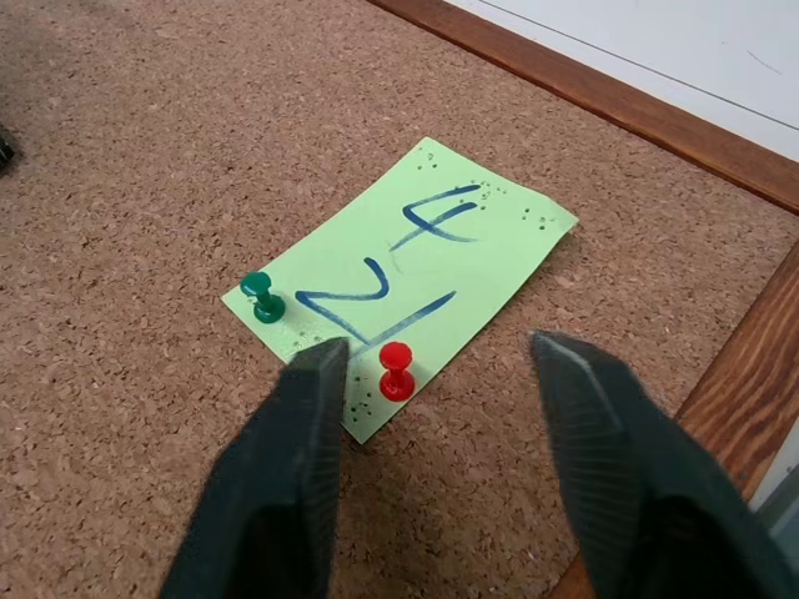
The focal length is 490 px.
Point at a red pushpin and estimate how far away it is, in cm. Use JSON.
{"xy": [397, 383], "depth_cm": 10.7}
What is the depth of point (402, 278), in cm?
12.4
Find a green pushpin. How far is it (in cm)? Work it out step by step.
Location: (270, 306)
Endpoints: (249, 272), (276, 321)
Apparent span = sqrt((276 - 249)^2 + (321 - 272)^2) = 56 px
Real span ≈ 1.4 cm
Depth = focal length * real span / apparent span = 490 * 1.4 / 56 = 12.2 cm
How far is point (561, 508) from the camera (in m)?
0.096
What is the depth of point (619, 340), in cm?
11.5
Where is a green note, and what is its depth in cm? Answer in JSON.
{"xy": [426, 255], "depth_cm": 12.7}
